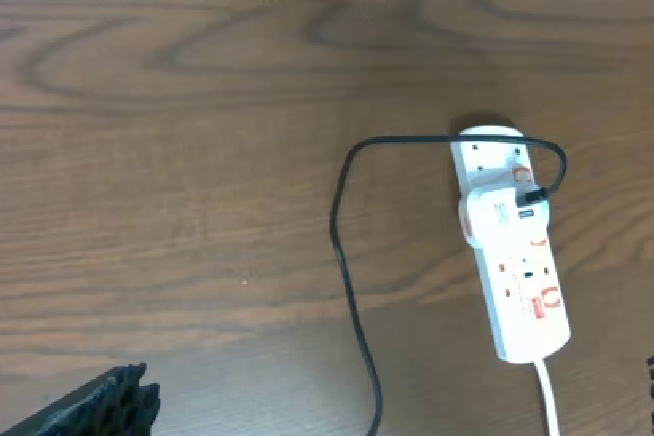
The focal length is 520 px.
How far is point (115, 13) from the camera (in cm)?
45.3
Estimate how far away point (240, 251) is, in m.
0.437
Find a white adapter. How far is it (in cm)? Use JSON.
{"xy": [504, 229], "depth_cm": 41.7}
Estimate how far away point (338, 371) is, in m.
0.434
